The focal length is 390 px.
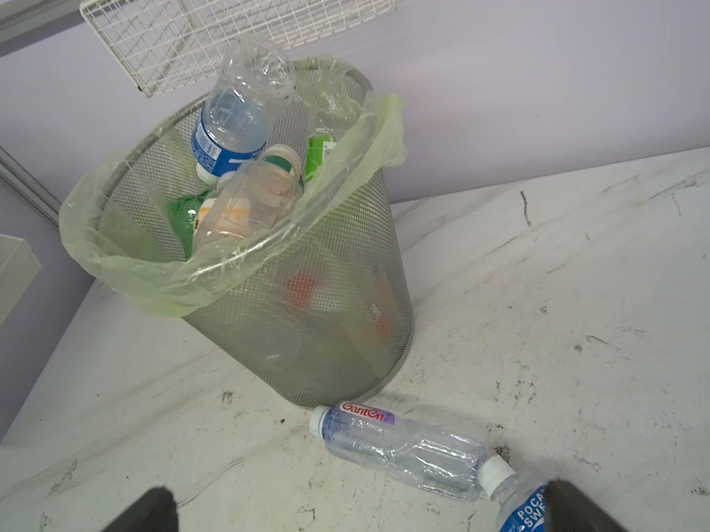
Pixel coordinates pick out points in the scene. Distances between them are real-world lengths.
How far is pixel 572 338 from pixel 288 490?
0.356 meters

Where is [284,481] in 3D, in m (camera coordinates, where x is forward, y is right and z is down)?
(0.430, -0.081, 0.231)

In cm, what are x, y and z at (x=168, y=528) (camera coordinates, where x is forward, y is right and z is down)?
(8.9, -4.4, 5.9)

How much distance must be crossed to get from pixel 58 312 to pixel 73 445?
30.1cm

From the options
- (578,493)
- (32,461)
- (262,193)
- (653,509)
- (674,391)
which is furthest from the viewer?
(32,461)

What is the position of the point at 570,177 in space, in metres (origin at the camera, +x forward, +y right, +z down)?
(0.570, 0.315, -0.121)

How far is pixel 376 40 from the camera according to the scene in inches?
19.60

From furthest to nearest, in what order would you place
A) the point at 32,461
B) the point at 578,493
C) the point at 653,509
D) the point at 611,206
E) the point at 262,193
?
the point at 32,461, the point at 611,206, the point at 653,509, the point at 262,193, the point at 578,493

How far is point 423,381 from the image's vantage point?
452 mm

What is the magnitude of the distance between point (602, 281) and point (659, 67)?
0.864ft

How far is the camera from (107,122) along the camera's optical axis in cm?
62.7

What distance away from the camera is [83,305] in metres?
0.764

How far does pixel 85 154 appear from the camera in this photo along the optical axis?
0.678m

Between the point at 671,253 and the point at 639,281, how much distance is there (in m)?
0.053

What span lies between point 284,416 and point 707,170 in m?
0.623

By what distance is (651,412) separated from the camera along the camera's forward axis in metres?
0.363

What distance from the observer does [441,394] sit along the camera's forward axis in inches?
17.19

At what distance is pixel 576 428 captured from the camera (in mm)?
374

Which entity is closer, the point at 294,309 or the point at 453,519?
the point at 294,309

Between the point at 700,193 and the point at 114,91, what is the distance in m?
0.816

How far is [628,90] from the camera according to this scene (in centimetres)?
50.9

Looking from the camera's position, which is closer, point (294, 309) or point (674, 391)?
point (294, 309)

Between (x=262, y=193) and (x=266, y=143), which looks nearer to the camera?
(x=262, y=193)
